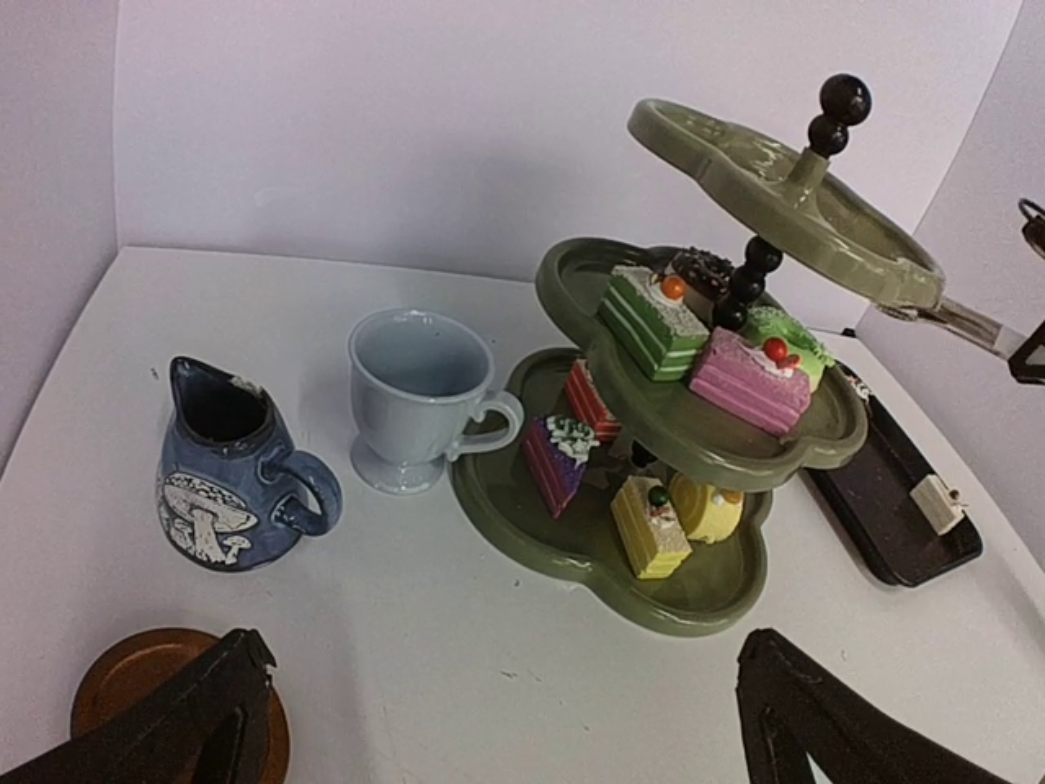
Hit the pink cake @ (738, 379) sideways toward the farthest side edge of the frame. Which way is that, right or left?
Left.
Suppose someone pokes the pink cake so it slides right in the picture; does it go away from the centre or toward the centre of the frame?
Away from the centre.
